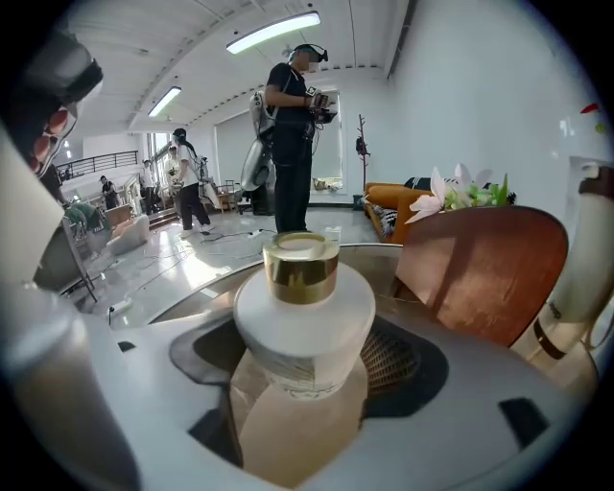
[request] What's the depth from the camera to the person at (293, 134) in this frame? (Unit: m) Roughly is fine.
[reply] 0.82 metres.
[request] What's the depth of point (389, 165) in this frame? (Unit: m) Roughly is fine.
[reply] 2.28 metres.
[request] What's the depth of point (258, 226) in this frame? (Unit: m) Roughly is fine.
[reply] 1.97 metres.
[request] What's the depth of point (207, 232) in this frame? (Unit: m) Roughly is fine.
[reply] 1.86 metres.
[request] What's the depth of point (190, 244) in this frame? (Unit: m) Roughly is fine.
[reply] 1.50 metres.
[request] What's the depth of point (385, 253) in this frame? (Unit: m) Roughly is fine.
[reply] 0.25 metres.
